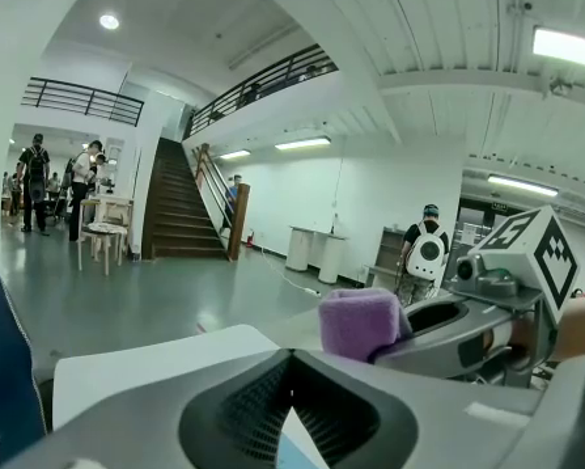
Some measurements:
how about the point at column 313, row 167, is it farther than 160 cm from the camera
yes
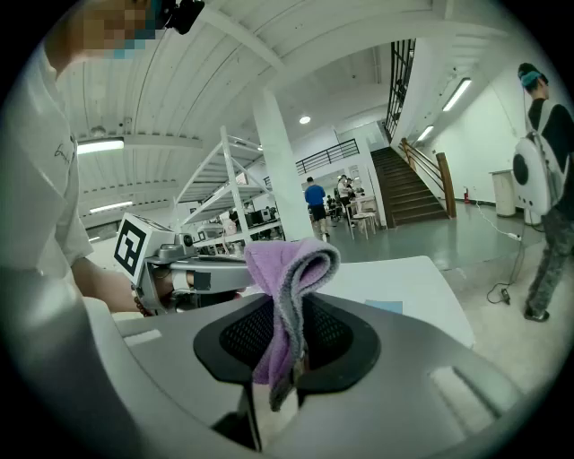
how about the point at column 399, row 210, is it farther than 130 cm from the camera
yes
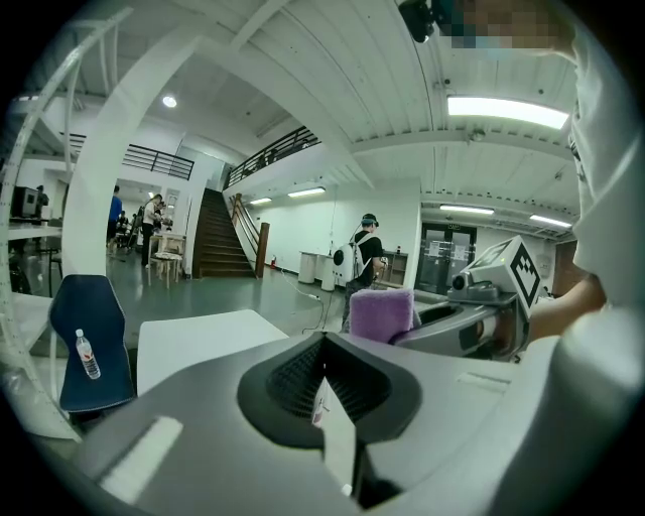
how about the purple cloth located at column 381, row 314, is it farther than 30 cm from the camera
no
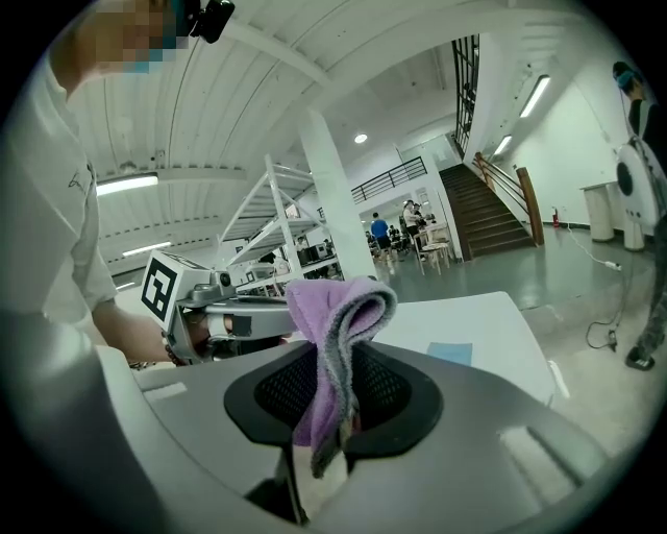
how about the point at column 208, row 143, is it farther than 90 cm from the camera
yes
